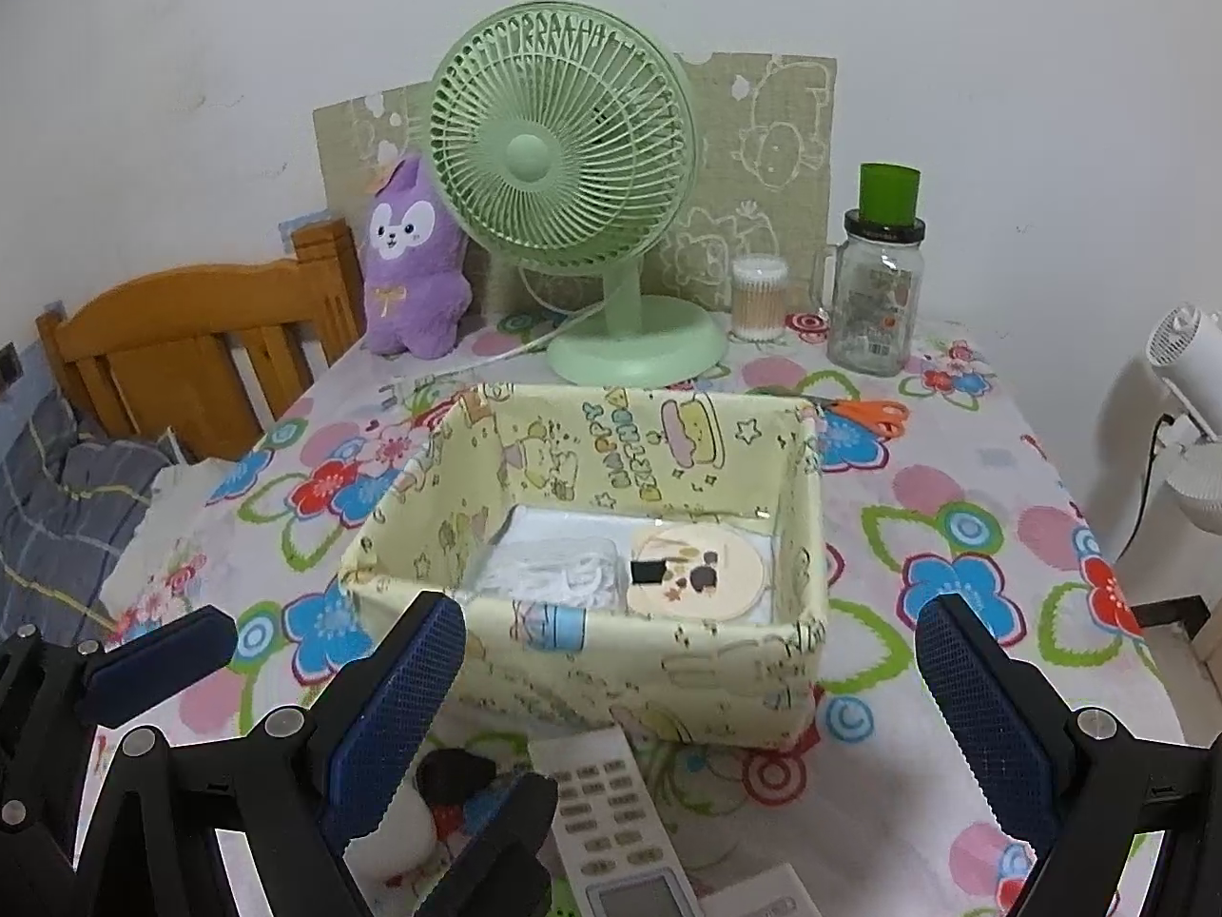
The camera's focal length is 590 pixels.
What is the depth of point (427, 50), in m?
0.49
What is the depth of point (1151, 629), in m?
1.03
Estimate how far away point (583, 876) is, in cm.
17.5
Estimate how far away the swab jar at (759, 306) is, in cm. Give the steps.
True size ≈ 8.7 cm
Edge pixels: (759, 341), (760, 255)
Apparent size = √((760 − 759)² + (341 − 255)²) = 86 px
Distance from the camera = focal length × true size / apparent size = 590 × 8.7 / 86 = 59.7 cm
